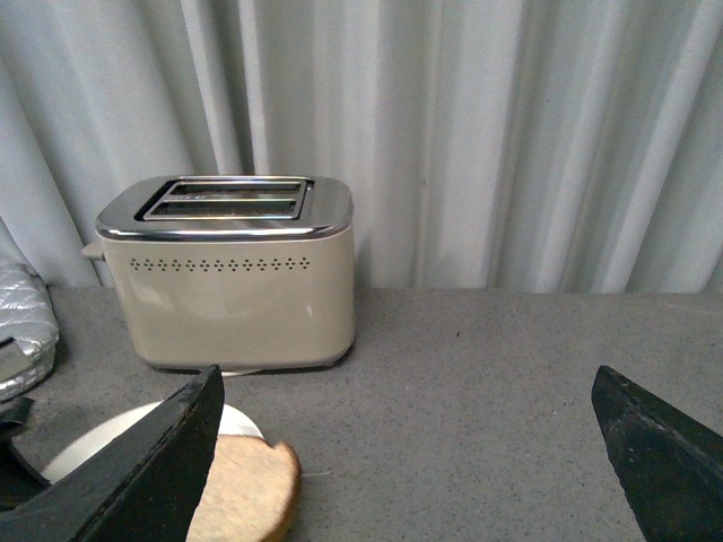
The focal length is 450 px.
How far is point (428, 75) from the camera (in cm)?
57.3
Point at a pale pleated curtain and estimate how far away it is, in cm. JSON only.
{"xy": [507, 137], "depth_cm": 55.8}
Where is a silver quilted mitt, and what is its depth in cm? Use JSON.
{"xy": [19, 326], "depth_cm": 51.5}
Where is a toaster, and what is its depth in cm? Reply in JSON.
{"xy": [232, 272], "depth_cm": 42.8}
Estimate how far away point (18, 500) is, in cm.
31.3
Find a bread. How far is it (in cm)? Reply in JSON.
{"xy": [243, 490], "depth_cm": 33.6}
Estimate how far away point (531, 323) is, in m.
0.603
